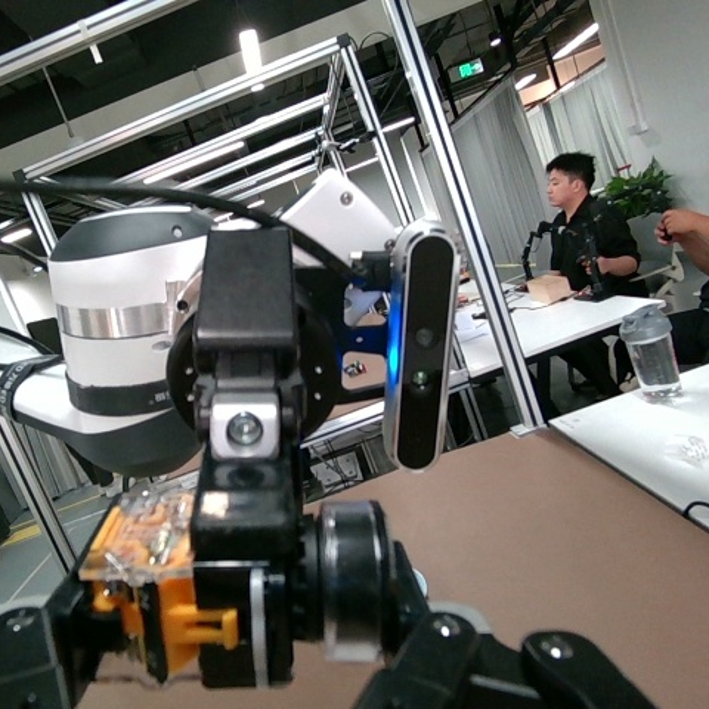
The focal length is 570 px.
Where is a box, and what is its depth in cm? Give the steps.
Position in the image: (548, 288)
Edge pixels: (530, 295), (567, 281)
Size in the image = √((567 - 530)² + (295 - 281)²) = 40 px
Physical size ≈ 17.4 cm
Distance from the camera = focal length · physical size / size in the image = 570 · 17.4 / 40 = 247.9 cm
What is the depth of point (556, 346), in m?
1.986
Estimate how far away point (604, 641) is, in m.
0.666
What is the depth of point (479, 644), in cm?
11.0
